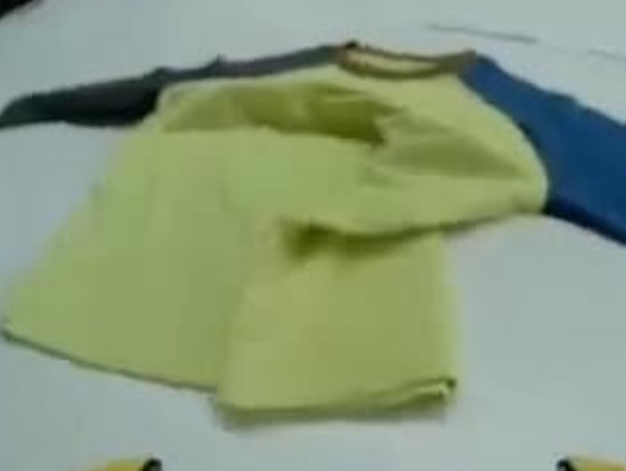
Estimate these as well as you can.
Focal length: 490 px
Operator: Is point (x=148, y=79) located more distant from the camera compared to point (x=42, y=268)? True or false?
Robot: True.
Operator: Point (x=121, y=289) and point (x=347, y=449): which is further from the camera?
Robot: Point (x=121, y=289).
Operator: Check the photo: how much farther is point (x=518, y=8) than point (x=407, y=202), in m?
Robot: ~0.269 meters.
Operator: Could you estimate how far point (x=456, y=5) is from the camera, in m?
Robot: ~0.569 meters.
